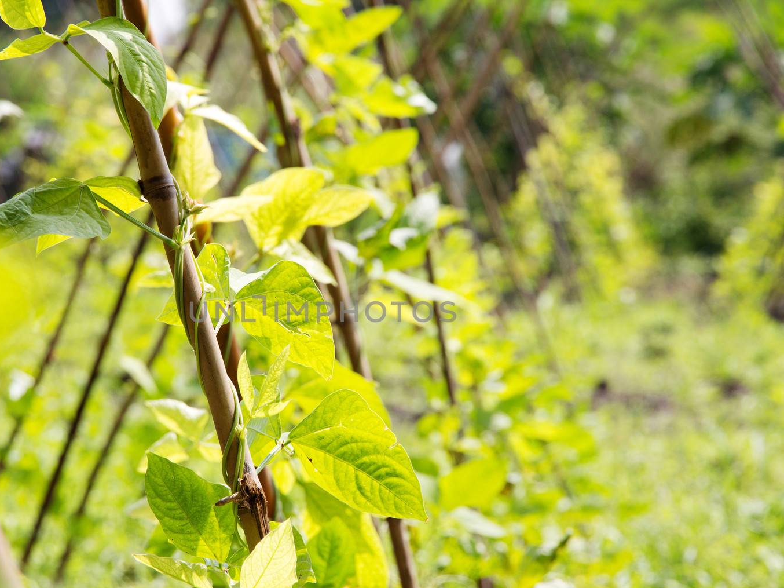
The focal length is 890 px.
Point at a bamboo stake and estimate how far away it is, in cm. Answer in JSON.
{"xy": [84, 400], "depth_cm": 148.2}
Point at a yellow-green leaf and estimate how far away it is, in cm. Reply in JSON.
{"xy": [357, 458], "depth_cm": 64.6}
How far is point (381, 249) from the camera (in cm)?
108.0
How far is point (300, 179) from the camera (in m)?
0.780
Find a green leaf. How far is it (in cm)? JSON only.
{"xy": [36, 217], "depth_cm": 57.1}
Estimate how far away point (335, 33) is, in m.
1.034
